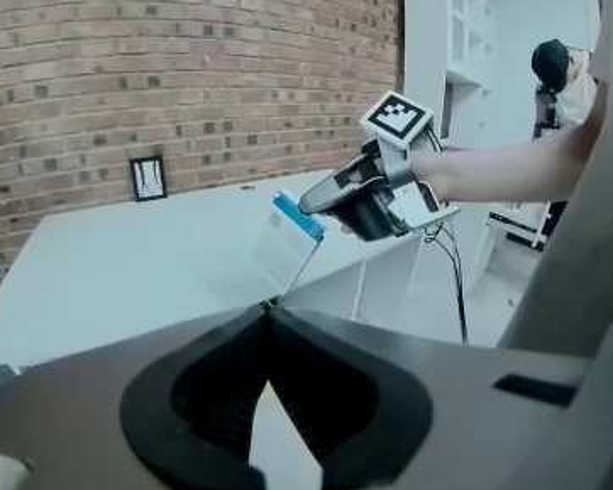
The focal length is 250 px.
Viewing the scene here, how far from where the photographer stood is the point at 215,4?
1.936 ft

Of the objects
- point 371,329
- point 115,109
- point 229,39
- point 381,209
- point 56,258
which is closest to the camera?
point 371,329

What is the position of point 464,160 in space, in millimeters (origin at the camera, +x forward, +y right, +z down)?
(273, 188, -89)

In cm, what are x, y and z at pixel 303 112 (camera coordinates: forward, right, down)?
(102.5, 0.3, -57.4)

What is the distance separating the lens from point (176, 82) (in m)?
0.661

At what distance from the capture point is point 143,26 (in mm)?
499

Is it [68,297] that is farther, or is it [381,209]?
[68,297]

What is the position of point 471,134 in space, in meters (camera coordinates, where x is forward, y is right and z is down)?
(1.668, 1.259, -0.741)

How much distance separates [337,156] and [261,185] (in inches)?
19.70

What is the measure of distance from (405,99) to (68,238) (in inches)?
31.95

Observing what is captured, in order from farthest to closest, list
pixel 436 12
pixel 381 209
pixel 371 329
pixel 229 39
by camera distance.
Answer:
1. pixel 436 12
2. pixel 229 39
3. pixel 381 209
4. pixel 371 329

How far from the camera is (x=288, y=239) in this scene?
355 mm

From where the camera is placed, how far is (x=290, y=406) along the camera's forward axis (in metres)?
0.109

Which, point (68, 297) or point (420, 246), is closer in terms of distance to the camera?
point (68, 297)

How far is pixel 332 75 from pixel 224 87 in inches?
21.55

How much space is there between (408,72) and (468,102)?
729 millimetres

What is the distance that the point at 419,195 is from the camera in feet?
0.901

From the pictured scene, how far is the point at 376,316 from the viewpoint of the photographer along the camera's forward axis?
3.975 feet

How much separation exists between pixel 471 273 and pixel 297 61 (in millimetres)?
1402

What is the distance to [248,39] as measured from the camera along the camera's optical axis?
725mm

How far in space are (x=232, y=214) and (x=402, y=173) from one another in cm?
57.0

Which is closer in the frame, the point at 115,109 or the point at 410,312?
the point at 115,109

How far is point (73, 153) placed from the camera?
0.567 meters
